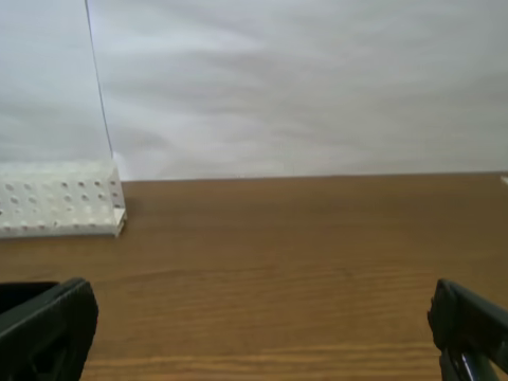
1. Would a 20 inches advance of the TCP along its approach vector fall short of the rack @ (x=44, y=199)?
No.
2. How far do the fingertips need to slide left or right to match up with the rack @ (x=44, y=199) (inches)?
Left 11.8 inches.
